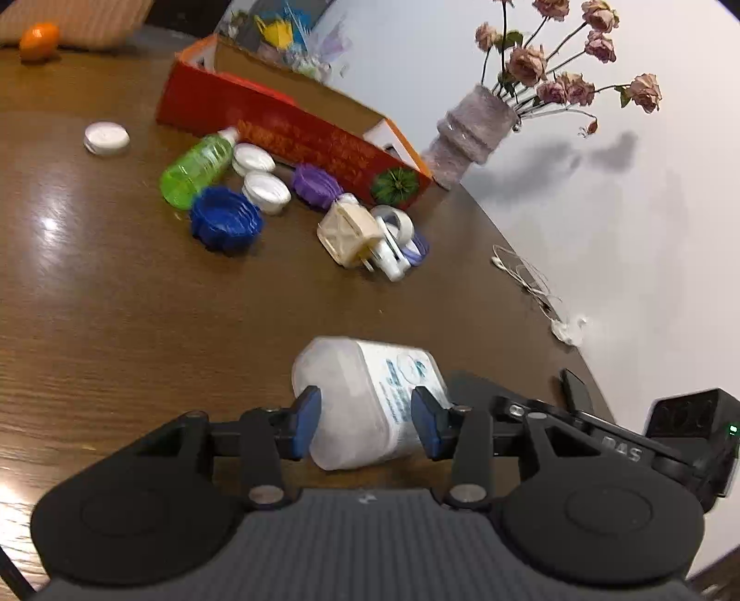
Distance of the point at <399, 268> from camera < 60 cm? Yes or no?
Yes
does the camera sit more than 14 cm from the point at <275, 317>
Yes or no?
Yes
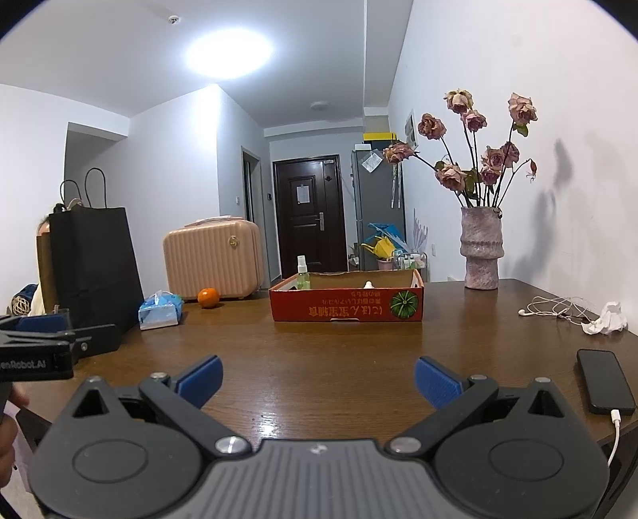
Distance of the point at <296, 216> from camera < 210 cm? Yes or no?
No
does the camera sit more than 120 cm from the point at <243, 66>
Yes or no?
Yes
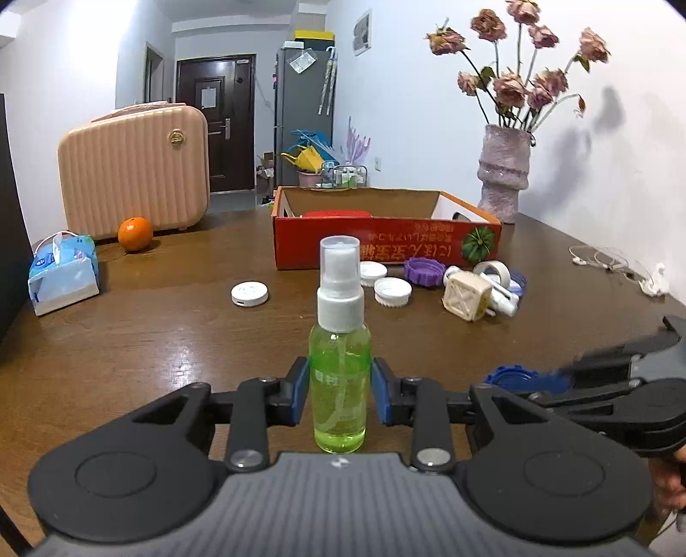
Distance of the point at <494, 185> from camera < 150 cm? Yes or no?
Yes
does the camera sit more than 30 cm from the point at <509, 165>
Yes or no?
Yes
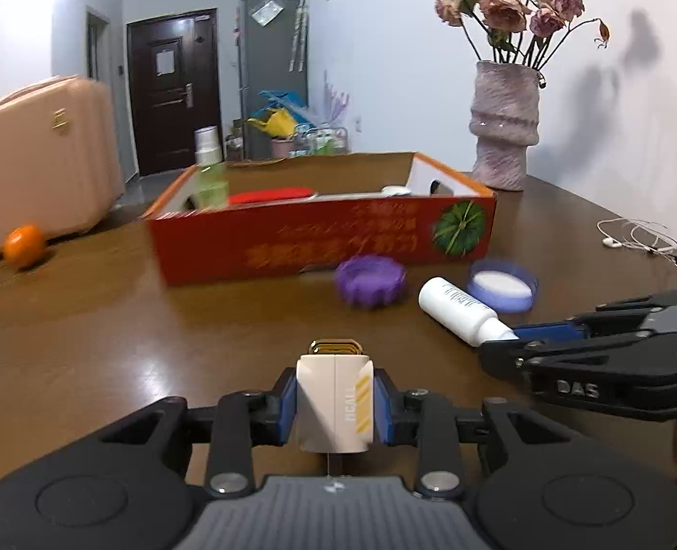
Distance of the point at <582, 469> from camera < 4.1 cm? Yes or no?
No
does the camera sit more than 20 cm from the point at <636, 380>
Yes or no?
No
